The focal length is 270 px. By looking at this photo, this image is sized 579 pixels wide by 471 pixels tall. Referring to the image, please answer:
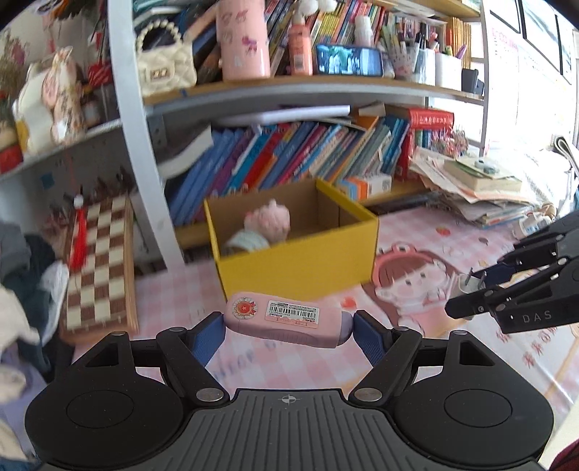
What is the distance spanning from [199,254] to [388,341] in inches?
20.53

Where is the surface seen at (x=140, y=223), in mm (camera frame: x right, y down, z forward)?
(-324, -59, 520)

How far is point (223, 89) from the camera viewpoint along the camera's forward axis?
40.3 cm

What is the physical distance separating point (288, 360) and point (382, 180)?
502 mm

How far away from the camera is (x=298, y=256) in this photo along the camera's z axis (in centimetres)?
36.0

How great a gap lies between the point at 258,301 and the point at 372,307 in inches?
11.68

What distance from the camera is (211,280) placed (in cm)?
47.8

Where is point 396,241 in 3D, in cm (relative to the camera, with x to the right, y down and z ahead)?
(22.6, -1.9, 54.5)

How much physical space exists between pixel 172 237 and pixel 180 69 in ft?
1.025

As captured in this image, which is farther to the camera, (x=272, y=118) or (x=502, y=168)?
(x=502, y=168)

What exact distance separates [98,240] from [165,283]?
0.157 metres

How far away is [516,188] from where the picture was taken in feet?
1.719

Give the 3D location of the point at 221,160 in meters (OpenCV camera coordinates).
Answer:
(-0.145, -0.189, 0.537)

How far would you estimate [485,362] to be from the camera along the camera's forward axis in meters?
0.067

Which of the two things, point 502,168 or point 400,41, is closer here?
point 400,41

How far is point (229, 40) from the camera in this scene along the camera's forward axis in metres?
0.345

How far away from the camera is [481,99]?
1.913ft

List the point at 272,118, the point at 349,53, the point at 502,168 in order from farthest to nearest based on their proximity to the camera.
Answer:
1. the point at 502,168
2. the point at 349,53
3. the point at 272,118

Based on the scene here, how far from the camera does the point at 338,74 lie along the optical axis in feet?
1.522

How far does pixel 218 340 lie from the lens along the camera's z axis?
130mm

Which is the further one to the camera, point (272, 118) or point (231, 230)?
point (231, 230)

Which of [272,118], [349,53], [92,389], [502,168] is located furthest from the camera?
[502,168]

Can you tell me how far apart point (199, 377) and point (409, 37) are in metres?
0.707
